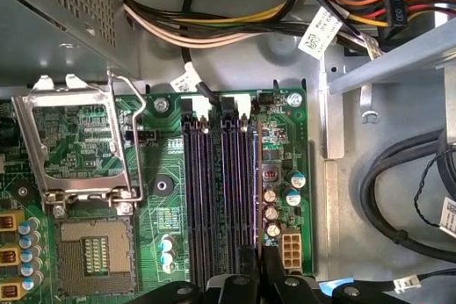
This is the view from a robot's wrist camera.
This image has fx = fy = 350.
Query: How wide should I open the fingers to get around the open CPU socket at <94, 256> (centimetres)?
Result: The open CPU socket at <94, 256> is roughly 4.1cm across.
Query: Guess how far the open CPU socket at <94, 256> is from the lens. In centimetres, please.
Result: Seen from the camera, the open CPU socket at <94, 256> lies at a depth of 18.6cm.
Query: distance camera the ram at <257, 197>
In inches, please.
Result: In camera coordinates, the ram at <257, 197> has a depth of 7.1in.
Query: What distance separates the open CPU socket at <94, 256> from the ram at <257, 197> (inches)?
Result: The vector from the open CPU socket at <94, 256> to the ram at <257, 197> has a length of 3.7in.
